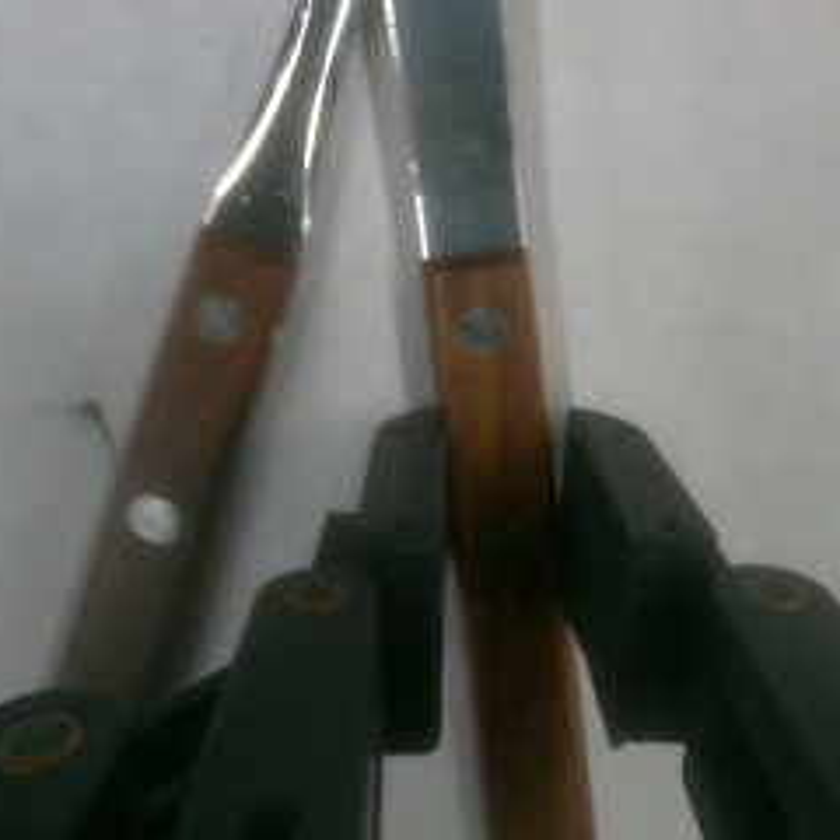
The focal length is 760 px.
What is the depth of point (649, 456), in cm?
8.3
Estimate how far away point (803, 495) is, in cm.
11.7
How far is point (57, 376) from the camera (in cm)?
10.5
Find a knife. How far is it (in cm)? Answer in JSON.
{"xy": [491, 435], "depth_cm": 8.7}
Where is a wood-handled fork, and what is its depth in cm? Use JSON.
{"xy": [173, 460], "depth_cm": 10.5}
